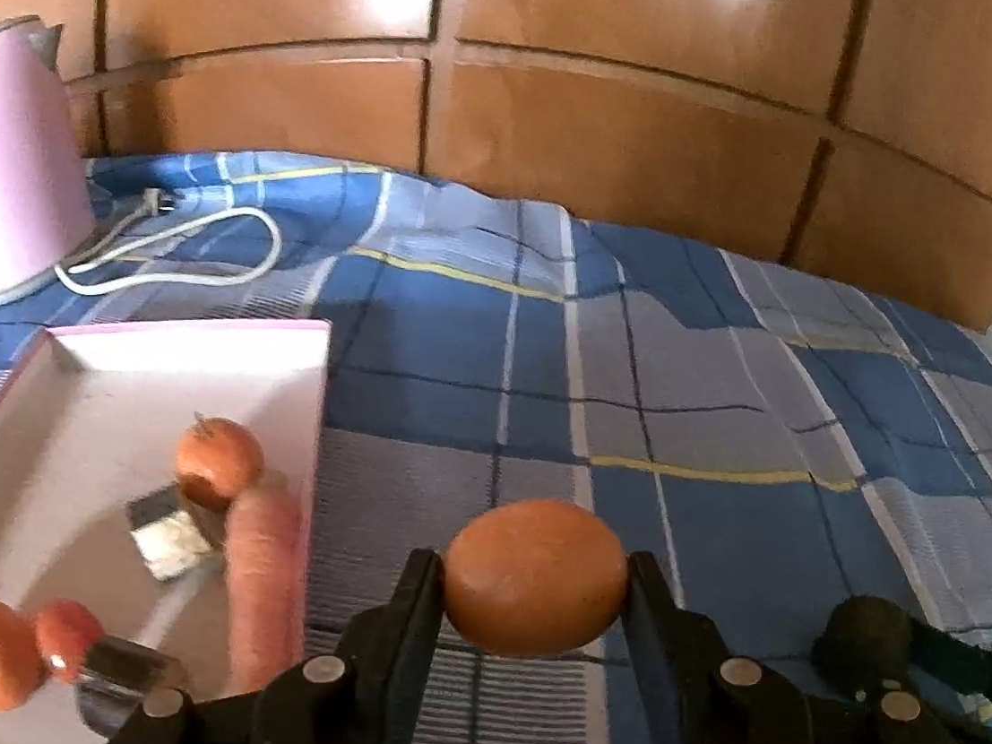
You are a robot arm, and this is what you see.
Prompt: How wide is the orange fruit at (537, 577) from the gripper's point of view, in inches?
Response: 1.5

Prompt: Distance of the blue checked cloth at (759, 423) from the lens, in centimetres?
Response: 30.9

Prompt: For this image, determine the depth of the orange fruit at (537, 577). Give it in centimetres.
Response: 10.1

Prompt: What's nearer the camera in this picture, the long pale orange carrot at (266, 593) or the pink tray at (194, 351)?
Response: long pale orange carrot

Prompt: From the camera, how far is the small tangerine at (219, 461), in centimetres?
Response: 18.6

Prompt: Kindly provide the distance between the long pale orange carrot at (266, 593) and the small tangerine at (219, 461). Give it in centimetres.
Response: 6.1

